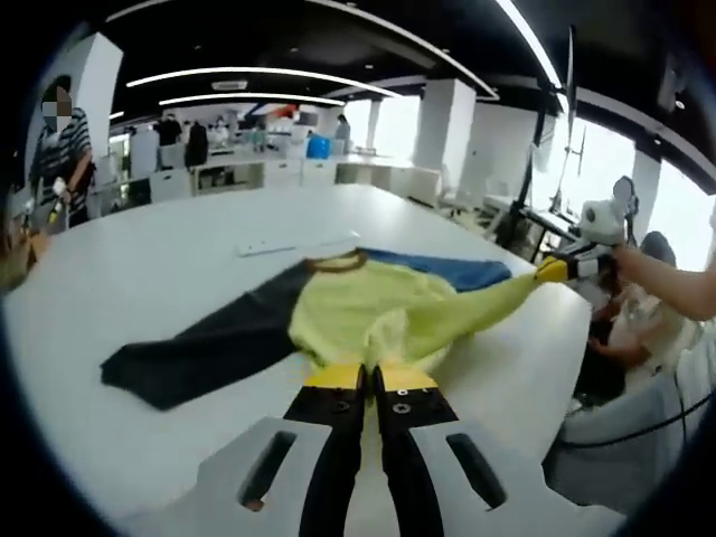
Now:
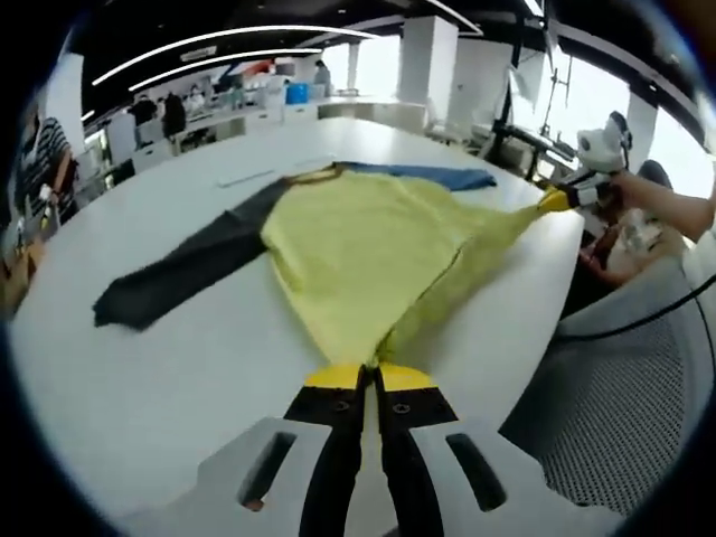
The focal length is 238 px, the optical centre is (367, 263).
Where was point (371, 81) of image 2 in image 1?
[390, 142]
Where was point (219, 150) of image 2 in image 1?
[238, 201]
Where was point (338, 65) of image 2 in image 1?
[359, 121]
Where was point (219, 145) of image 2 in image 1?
[238, 195]
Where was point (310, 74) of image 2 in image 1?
[332, 127]
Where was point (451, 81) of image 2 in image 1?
[466, 147]
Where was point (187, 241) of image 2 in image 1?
[205, 320]
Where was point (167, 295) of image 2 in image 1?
[185, 381]
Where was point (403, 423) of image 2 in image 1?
on the gripper
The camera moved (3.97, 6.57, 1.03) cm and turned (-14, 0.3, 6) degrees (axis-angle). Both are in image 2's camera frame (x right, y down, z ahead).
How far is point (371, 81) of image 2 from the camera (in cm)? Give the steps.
Match in image 1: (390, 142)
Lens distortion: too large to triangulate
Estimated depth ≈ 419.4 cm
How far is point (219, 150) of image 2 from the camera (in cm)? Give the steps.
Match in image 1: (238, 201)
Lens distortion: too large to triangulate
Estimated depth ≈ 64.2 cm
